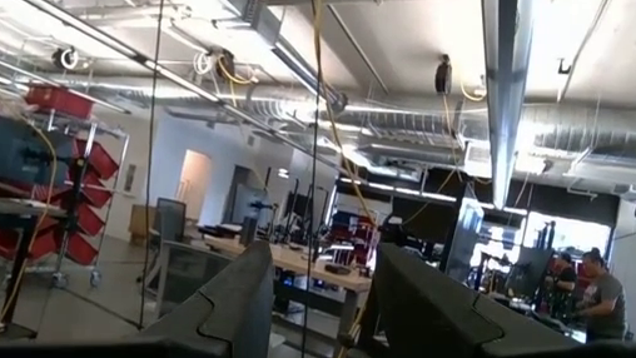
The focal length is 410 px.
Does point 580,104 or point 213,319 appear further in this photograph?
point 580,104

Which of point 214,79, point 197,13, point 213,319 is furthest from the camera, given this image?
point 214,79

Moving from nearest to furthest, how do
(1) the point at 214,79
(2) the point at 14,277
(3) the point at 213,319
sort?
(3) the point at 213,319
(2) the point at 14,277
(1) the point at 214,79

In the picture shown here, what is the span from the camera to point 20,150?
2.297 metres

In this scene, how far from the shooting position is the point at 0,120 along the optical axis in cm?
218.8

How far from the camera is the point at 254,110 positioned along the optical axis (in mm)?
4900

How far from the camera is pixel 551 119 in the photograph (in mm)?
3707

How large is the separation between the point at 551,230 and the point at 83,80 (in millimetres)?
5940

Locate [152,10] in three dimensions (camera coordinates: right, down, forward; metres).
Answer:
(-1.473, -1.492, 3.548)

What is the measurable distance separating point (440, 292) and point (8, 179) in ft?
9.323

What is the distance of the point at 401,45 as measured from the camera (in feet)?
11.706

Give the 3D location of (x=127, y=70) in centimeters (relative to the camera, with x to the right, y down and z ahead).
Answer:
(-236.7, -134.0, 491.9)

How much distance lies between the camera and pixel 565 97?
3.681 metres

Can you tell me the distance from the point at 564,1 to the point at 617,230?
324.9 centimetres

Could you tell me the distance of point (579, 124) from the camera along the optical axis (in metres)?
3.620

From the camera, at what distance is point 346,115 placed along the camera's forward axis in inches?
179.64

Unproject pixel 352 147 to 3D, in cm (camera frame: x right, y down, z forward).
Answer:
(41.8, -39.2, 509.8)

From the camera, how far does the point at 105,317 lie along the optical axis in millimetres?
3287

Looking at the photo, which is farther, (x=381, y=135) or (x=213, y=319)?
(x=381, y=135)

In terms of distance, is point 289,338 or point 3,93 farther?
point 3,93

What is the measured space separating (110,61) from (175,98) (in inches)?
37.03

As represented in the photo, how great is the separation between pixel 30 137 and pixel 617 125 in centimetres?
439.7

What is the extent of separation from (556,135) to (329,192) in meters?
2.300
